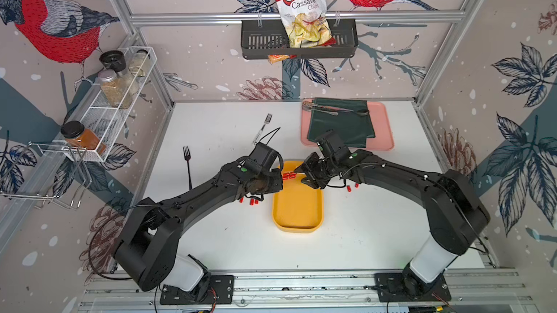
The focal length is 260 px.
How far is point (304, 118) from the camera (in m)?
1.164
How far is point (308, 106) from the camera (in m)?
1.200
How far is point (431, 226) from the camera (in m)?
0.493
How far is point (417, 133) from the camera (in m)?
1.112
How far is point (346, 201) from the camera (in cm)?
92.7
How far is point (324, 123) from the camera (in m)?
1.139
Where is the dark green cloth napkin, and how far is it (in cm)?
(329, 119), 116.8 cm
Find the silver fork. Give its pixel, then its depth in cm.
(268, 119), 115.8 cm
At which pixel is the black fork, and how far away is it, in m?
(186, 149), 1.051 m
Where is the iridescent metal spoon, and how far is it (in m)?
(309, 106), 1.205 m
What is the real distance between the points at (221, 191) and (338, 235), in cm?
48.0
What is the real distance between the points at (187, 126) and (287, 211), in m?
0.580
